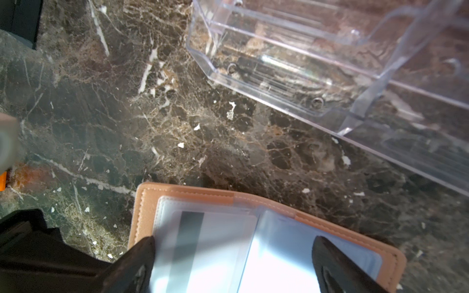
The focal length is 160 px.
<question>Determine how far the end effector tips are from the tan card holder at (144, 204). Give it in millimetres. Number only.</question>
<answer>61</answer>
